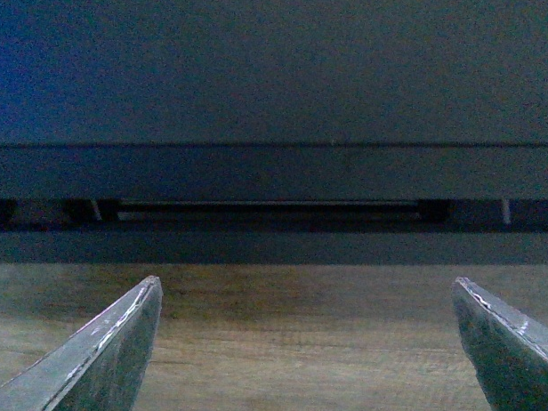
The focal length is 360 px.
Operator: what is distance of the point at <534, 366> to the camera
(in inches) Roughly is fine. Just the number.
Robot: 3
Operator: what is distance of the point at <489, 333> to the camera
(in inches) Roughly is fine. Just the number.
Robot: 3
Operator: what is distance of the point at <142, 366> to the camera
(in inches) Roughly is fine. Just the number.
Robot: 4
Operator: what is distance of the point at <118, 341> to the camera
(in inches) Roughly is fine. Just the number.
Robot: 3
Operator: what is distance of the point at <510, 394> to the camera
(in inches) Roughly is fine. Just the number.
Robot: 3
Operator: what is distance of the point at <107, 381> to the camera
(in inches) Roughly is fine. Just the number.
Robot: 3
